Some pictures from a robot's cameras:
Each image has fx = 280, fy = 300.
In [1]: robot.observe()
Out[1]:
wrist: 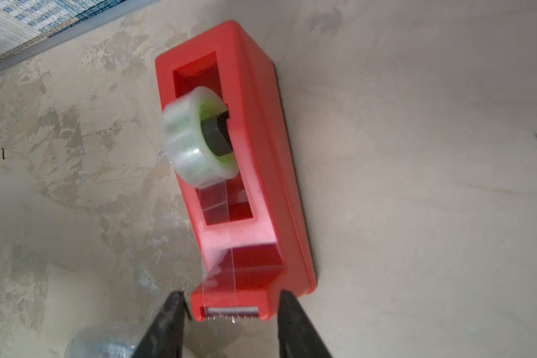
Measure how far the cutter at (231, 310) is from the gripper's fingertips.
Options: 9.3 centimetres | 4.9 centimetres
4.9 centimetres

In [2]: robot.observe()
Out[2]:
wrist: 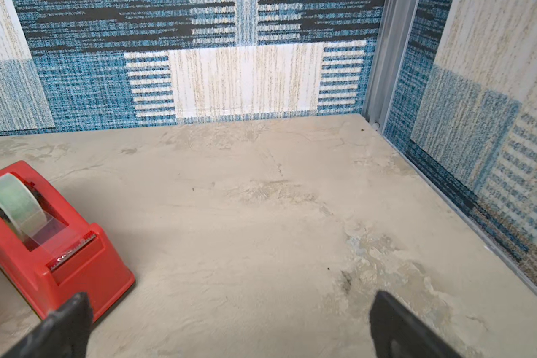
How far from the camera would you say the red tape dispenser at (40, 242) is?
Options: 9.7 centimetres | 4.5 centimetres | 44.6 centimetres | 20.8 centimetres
20.8 centimetres

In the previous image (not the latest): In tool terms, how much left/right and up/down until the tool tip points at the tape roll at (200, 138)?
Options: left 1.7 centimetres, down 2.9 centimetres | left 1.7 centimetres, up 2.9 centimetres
left 1.7 centimetres, up 2.9 centimetres

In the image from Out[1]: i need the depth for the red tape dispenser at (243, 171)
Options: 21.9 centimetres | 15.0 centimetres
15.0 centimetres

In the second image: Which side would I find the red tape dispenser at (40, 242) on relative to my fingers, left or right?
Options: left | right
left

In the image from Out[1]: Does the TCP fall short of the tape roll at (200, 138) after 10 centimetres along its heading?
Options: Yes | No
No

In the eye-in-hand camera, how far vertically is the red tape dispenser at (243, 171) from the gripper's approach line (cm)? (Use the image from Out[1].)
Up 1.1 centimetres

